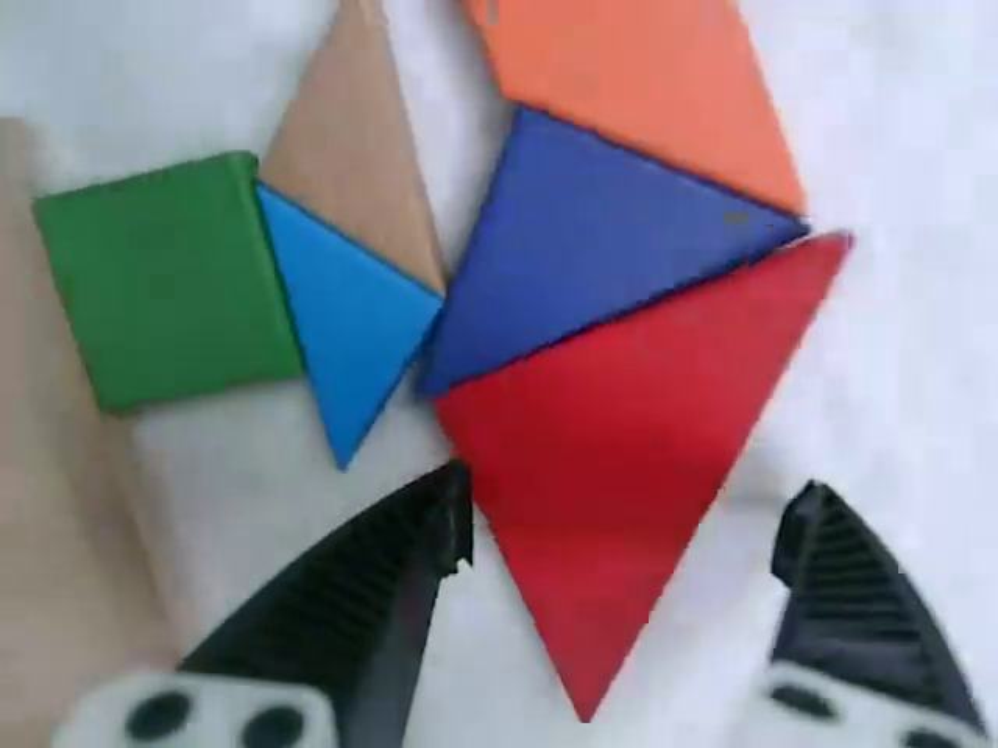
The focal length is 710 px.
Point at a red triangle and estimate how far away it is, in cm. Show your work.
Position in the image: (622, 468)
Opposite edges: (514, 364), (722, 480)
Size in pixels = √((722 − 514)² + (480 − 364)²) = 238 px
Physical size ≈ 4.0 cm
Depth = focal length × physical size / size in pixels = 710 × 4.0 / 238 = 11.9 cm
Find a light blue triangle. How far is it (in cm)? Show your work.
Position in the image: (351, 321)
Opposite edges: (295, 326), (429, 290)
Size in pixels = √((429 − 295)² + (326 − 290)²) = 139 px
Physical size ≈ 2.5 cm
Depth = focal length × physical size / size in pixels = 710 × 2.5 / 139 = 12.8 cm
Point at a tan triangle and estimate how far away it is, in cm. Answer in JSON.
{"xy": [357, 155], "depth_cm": 11.3}
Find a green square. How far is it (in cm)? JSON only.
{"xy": [164, 282], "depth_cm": 12.2}
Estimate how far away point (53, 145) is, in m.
0.12
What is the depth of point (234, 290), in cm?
12.2
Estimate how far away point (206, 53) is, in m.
0.12
